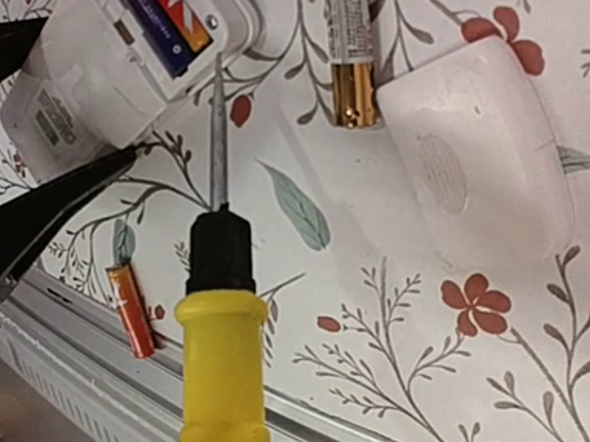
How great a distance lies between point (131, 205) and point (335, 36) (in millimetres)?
120

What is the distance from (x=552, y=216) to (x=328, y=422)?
0.356 ft

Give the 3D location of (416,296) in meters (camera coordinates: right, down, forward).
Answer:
(0.033, 0.020, 0.139)

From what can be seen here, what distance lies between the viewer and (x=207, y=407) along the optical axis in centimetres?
8.7

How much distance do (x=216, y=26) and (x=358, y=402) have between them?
0.122 m

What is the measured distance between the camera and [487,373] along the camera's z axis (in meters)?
0.133

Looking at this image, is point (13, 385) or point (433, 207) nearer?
point (433, 207)

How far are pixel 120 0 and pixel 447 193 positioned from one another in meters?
0.105

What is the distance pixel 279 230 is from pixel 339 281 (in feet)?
0.079

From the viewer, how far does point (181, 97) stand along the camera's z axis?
0.152 metres

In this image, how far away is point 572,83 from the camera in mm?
98

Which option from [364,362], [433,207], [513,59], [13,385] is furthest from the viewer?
[13,385]

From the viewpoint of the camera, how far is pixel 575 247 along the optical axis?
109mm

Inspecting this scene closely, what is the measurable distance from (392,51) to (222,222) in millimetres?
57

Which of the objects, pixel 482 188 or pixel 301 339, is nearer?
pixel 482 188

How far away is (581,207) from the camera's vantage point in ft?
0.345

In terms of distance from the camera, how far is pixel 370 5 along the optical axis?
118mm

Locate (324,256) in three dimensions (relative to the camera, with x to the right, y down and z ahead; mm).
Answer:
(9, 10, 153)

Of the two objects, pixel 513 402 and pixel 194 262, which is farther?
pixel 513 402

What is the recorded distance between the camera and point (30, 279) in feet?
0.985

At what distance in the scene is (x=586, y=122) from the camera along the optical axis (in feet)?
0.324

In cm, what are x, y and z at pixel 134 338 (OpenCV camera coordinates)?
(-6.9, 5.2, 21.9)

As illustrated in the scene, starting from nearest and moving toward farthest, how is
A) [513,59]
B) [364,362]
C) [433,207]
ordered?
[513,59] < [433,207] < [364,362]
